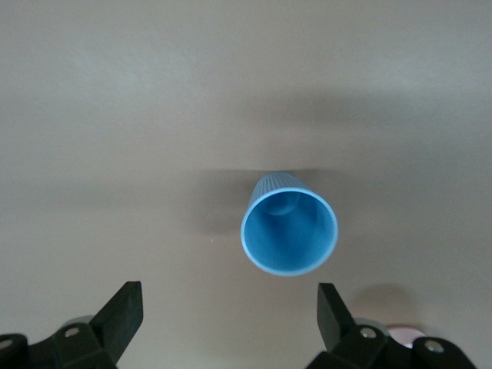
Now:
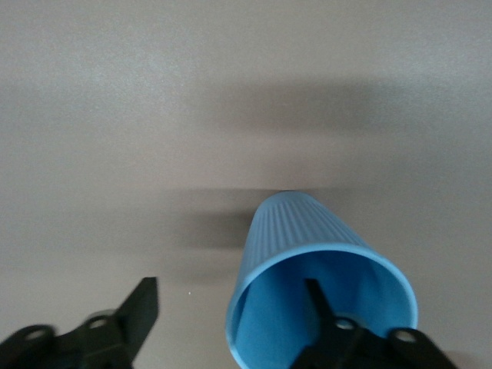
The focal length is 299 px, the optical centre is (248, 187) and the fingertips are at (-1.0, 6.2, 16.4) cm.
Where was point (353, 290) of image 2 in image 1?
[310, 227]
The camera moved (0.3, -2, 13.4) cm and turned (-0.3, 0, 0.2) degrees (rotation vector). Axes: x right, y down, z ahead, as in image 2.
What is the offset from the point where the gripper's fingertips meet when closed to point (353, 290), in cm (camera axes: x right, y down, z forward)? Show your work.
In image 1: (310, 227)
Lens distortion: small
With the camera's turn undone = (310, 227) rotated by (0.3, 0, -0.2) degrees = (310, 225)
Shift in y = 225 - 290 = -65 px
Pixels from centre = 225 - 187 = 38 px
Depth = (focal length * move down - pixels from centre * move ahead) / shift = (299 * (-2) - 38 * 13.4) / (-65) = (-598 - 509.2) / (-65) = -1107.2 / (-65) = 17.0 cm
Right of the camera = (x - centre x) * depth / focal length = (353 - 248) * 17.0 / 299 = 6.0 cm
Down from the camera = (y - centre y) * depth / focal length = (290 - 187) * 17.0 / 299 = 5.9 cm
Offset = (right, down, depth) - fingertips = (6.0, 5.9, 17.0) - (-1.0, 6.2, 16.4) = (7.0, -0.3, 0.6) cm
Is that point where the fingertips would close? no
